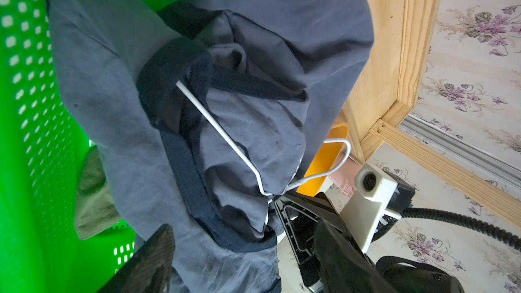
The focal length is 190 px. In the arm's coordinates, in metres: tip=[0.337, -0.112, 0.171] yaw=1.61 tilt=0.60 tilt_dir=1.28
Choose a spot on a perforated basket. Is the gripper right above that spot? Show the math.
Perforated basket: pixel (30, 143)
Spot straight below the gripper: (194, 144)
Error right in the image ≈ -0.078 m
Error up in the image ≈ 0.031 m
Image right, in the arm's axes = (cos(yaw), sin(yaw)) = (cos(1.61), sin(1.61)) = (-0.039, 0.999)
Image up, in the arm's axes = (-sin(yaw), cos(yaw)) = (-0.999, -0.039)
Move = error right × image right + error up × image up = -0.078 × (-0.039, 0.999) + 0.031 × (-0.999, -0.039) = (-0.028, -0.079) m
Target = tip + move = (0.337, -0.112) + (-0.028, -0.079) = (0.309, -0.191) m
Length of the move = √((-0.028)² + (-0.079)²) = 0.084 m
Lined up (within 0.02 m)? 0.084 ≥ 0.02, so no
